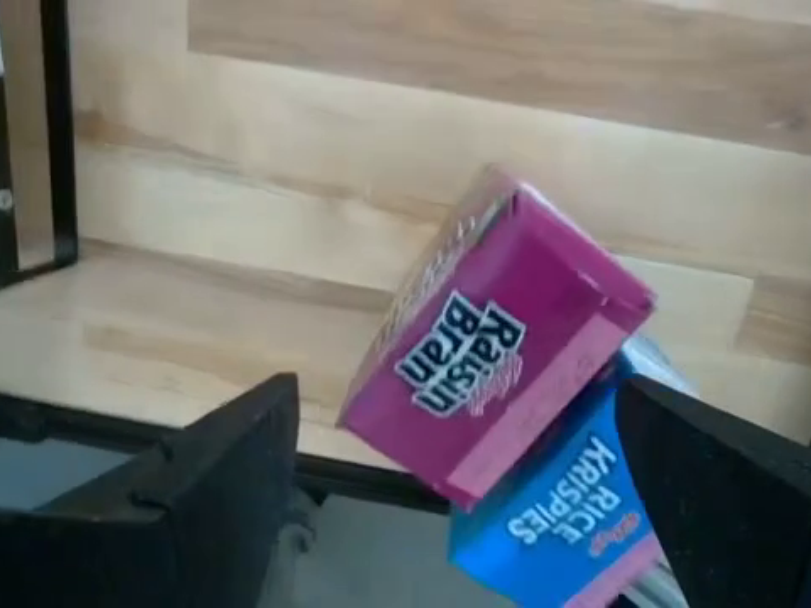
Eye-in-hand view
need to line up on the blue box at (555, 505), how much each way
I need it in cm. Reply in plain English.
2.4 centimetres to the right and 3.8 centimetres down, then it's aligned.

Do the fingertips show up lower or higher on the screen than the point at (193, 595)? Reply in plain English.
The fingertips are higher in the shot.

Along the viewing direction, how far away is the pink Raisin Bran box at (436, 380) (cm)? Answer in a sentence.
The depth is 13.1 centimetres.

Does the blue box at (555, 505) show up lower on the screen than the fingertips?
Yes.

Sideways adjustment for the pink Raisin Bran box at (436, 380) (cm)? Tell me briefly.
Something like 0.5 centimetres to the left.

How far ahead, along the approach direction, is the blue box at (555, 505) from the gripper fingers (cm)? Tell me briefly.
1.3 centimetres along the approach axis.

